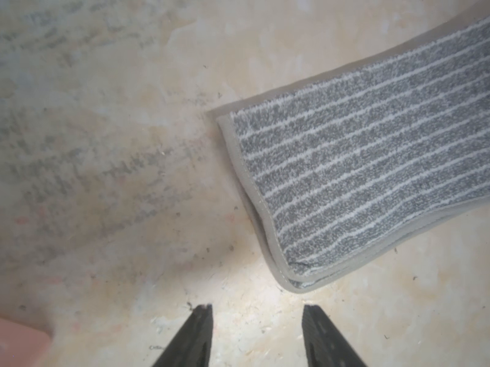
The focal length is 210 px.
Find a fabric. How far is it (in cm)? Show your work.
Location: (411, 136)
Opposite edges: (376, 62), (437, 220)
Apparent size = sqrt((437 - 376)^2 + (220 - 62)^2) = 169 px
Physical size ≈ 12.8 cm
Distance from the camera = focal length * physical size / apparent size = 210 * 12.8 / 169 = 15.9 cm
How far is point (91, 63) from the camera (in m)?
0.119
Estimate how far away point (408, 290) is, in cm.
16.6
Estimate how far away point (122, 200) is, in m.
0.123
